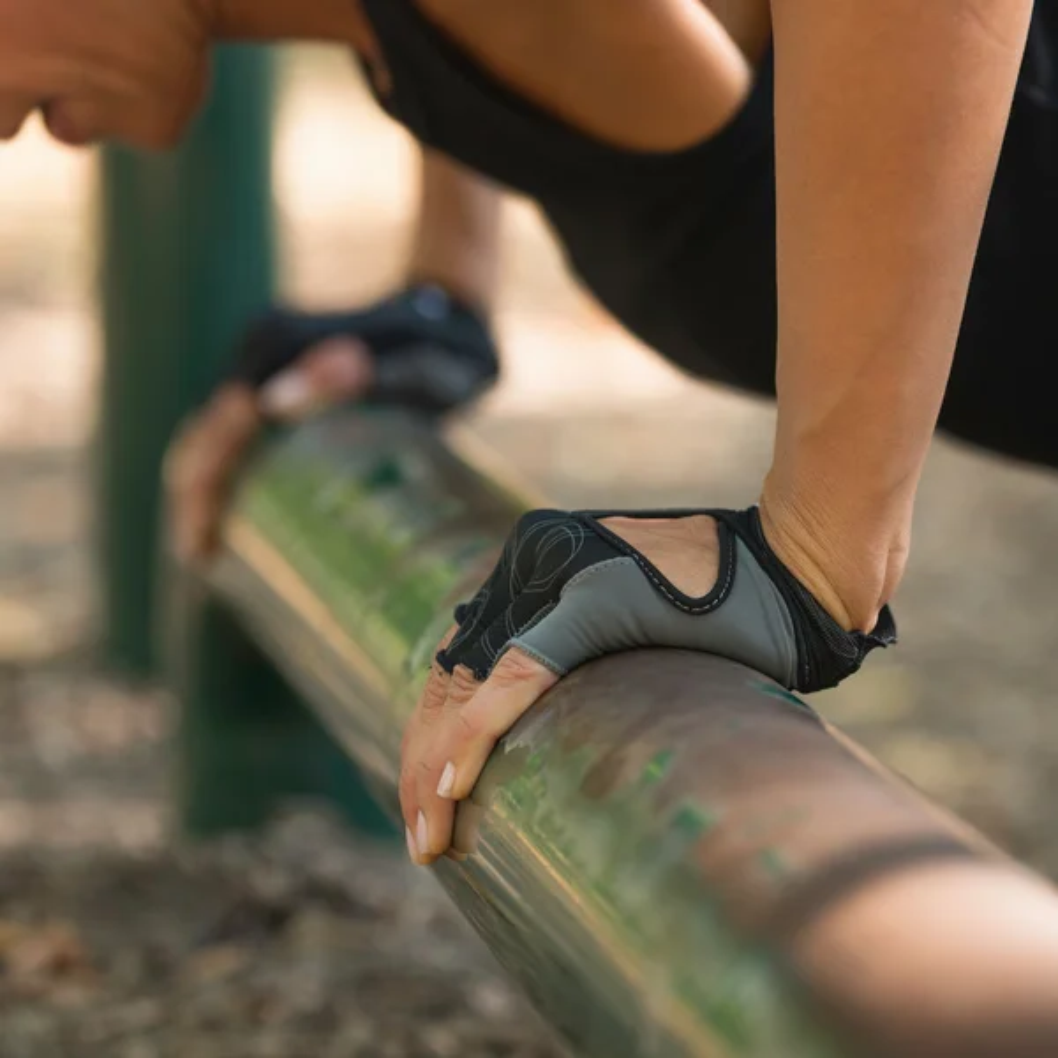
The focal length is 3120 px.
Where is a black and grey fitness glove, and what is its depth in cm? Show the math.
Position in the image: (642, 607)
Opposite edges: (459, 607), (893, 625)
Apparent size = sqrt((893 - 459)^2 + (625 - 607)^2) = 434 px
Physical size ≈ 13.5 cm
Depth = focal length * physical size / apparent size = 3120 * 13.5 / 434 = 97.1 cm
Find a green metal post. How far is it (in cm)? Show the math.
Position in the image: (143, 402)
Opposite edges: (217, 59), (223, 826)
Apparent size = sqrt((223 - 217)^2 + (826 - 59)^2) = 767 px
Physical size ≈ 41.8 cm
Depth = focal length * physical size / apparent size = 3120 * 41.8 / 767 = 170.0 cm
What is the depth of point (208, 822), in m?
1.586
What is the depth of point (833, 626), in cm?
97.6
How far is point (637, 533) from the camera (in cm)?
98.0
